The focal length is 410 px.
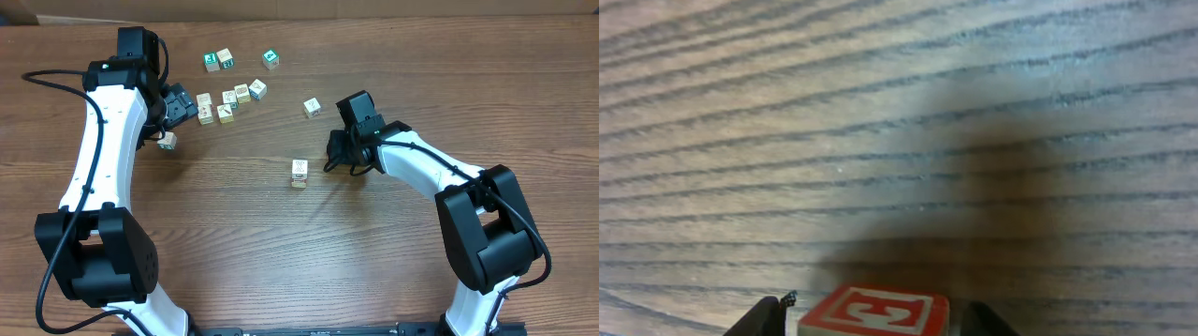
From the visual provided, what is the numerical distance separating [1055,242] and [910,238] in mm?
36

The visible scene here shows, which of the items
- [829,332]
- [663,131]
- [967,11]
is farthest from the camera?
[663,131]

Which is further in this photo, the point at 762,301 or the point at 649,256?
the point at 649,256

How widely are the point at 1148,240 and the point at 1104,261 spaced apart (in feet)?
0.035

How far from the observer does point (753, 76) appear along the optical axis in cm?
11.6

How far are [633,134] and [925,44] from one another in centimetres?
9.7

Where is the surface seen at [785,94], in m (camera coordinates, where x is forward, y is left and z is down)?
(0.114, 0.032, -0.021)

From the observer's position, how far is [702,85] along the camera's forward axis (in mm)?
120

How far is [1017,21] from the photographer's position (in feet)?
0.326

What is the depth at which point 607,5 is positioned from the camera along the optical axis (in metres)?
0.126

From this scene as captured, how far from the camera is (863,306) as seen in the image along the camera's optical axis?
0.092 metres

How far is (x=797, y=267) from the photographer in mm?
116

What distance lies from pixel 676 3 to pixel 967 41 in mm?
88

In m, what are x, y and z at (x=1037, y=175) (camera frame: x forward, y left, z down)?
(0.100, -0.034, 0.002)

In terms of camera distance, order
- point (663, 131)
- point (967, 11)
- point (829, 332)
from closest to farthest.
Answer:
point (829, 332)
point (967, 11)
point (663, 131)

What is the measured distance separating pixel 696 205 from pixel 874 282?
60mm

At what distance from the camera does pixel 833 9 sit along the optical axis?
0.110 m

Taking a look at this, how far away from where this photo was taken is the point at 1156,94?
0.094 m

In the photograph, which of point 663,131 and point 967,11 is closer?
point 967,11

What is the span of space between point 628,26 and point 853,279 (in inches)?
4.16

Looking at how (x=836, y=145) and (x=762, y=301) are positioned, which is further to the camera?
(x=836, y=145)

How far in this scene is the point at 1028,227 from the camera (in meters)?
0.101

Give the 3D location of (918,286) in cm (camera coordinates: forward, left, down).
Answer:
(10.8, -0.5, 3.2)
